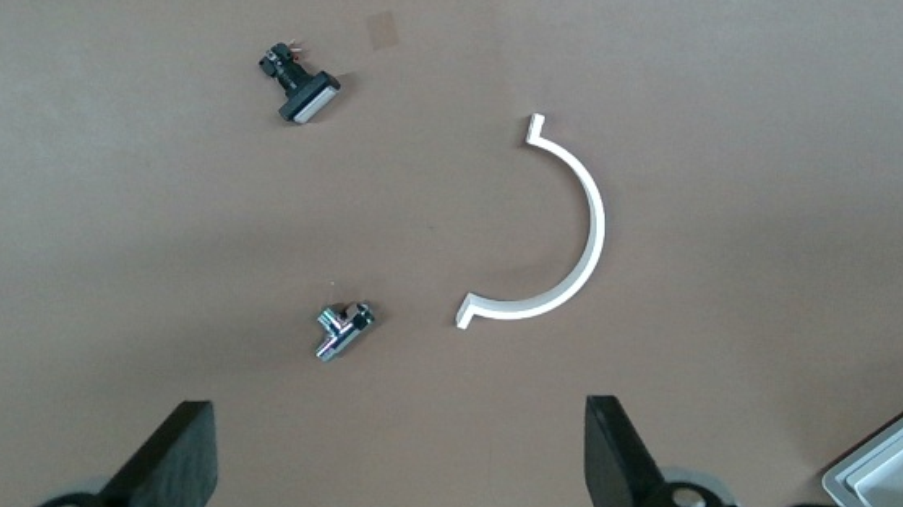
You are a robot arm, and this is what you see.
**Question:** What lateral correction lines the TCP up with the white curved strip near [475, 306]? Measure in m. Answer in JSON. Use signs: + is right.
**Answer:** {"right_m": 0.038}

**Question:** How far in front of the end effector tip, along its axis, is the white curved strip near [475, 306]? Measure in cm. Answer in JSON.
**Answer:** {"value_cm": 37.1}

